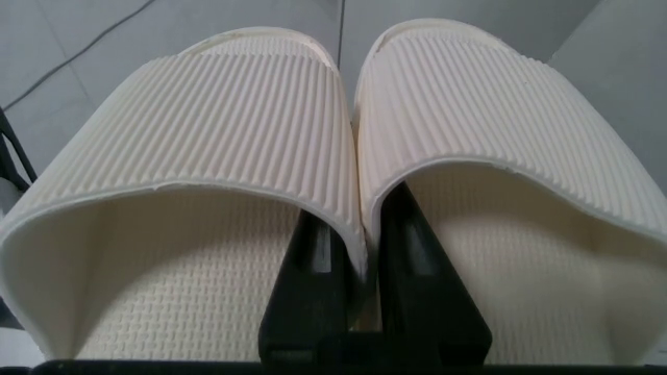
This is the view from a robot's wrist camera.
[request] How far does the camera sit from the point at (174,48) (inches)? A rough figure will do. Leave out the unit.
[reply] 32
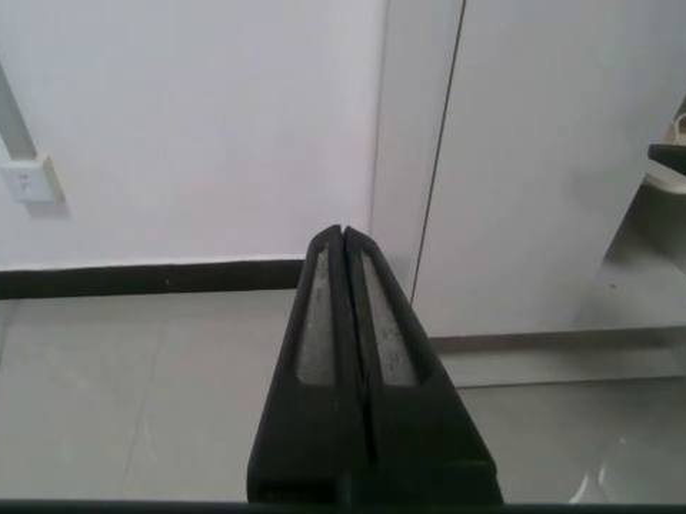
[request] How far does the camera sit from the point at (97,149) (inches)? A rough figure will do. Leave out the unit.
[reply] 23
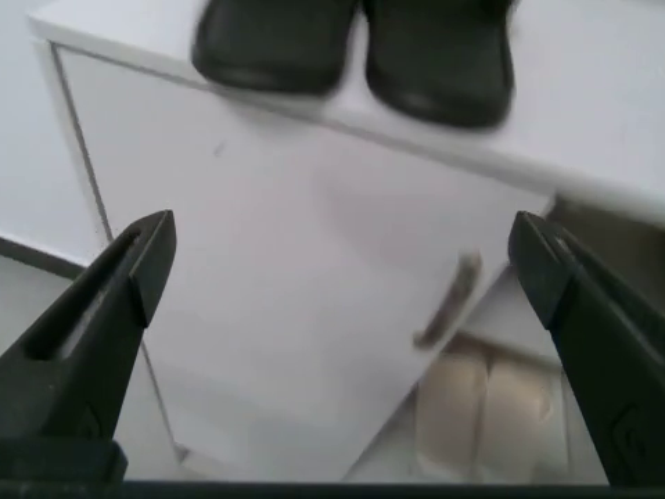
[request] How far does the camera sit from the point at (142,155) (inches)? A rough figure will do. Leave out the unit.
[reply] 11
